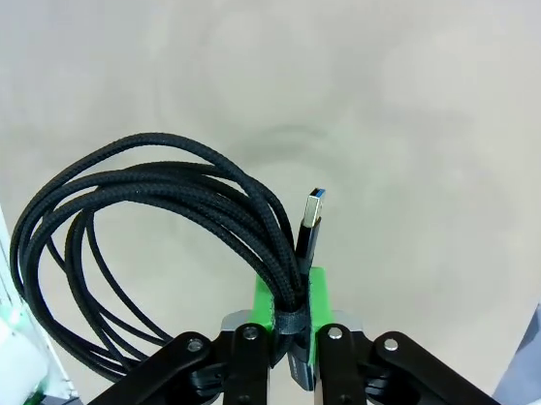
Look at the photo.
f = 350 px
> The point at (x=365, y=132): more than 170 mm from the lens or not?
yes
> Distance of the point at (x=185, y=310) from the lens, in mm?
305 mm
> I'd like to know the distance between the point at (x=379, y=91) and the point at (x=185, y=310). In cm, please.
24.8 cm
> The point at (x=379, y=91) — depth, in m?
0.241 m
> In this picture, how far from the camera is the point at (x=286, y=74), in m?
0.235 m
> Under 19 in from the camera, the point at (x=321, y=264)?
yes
